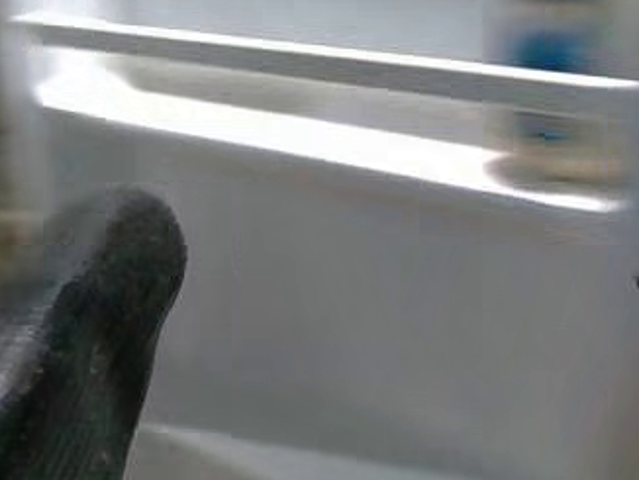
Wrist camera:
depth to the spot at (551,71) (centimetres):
30.7
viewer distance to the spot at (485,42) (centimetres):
35.5
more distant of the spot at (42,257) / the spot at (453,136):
spot at (453,136)
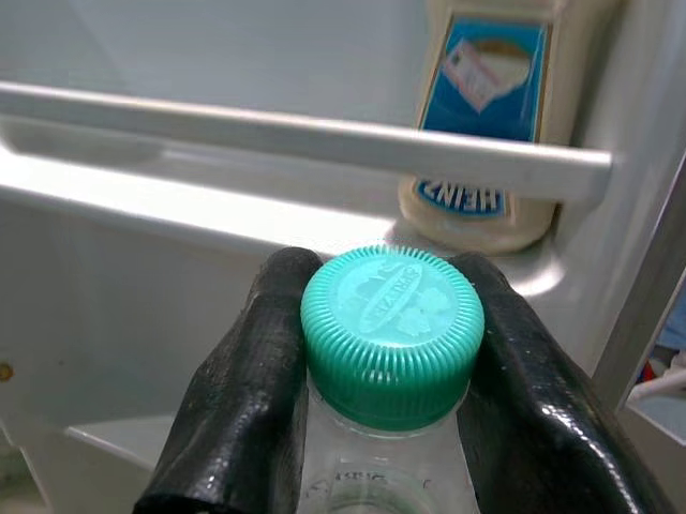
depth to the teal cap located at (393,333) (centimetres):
6.6
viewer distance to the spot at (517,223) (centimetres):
15.1
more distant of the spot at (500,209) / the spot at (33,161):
spot at (33,161)
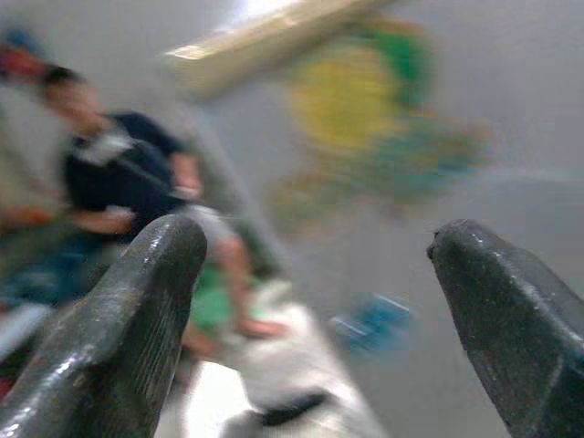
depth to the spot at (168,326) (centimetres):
7.4
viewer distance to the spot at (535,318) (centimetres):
6.4
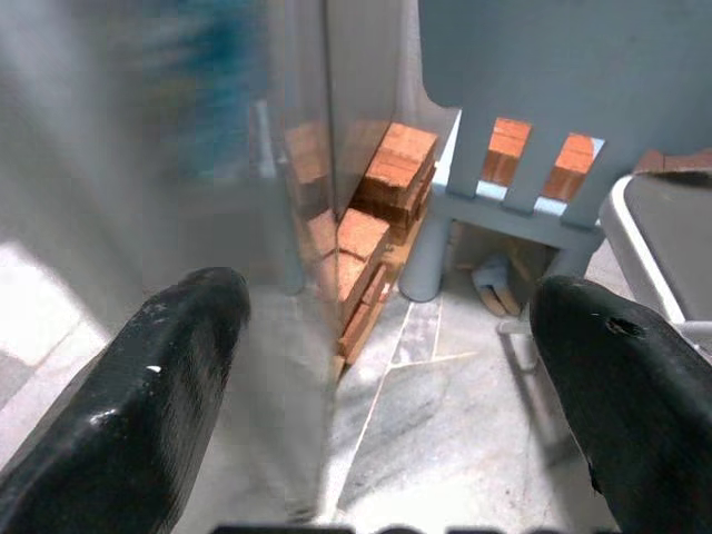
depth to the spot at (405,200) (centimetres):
91.6
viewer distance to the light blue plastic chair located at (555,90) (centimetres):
51.8
